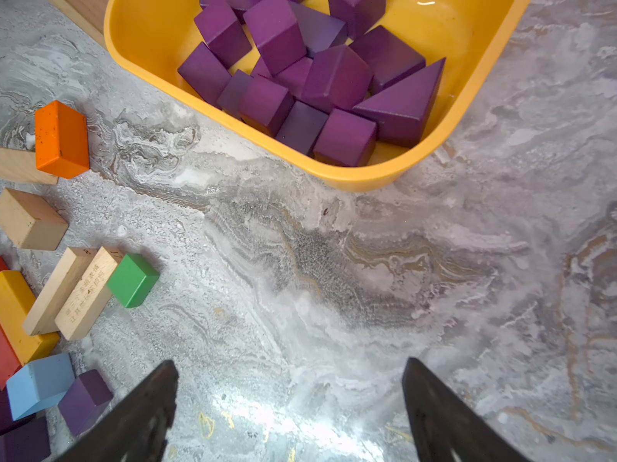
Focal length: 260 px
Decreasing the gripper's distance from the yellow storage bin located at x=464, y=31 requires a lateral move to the right.
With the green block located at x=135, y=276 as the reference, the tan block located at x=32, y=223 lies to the left in the picture.
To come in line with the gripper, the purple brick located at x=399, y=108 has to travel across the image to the left.
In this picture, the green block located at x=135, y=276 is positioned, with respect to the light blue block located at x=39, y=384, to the right.
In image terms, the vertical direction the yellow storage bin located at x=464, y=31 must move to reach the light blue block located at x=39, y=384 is down.
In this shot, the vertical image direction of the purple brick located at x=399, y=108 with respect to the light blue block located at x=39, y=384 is up.
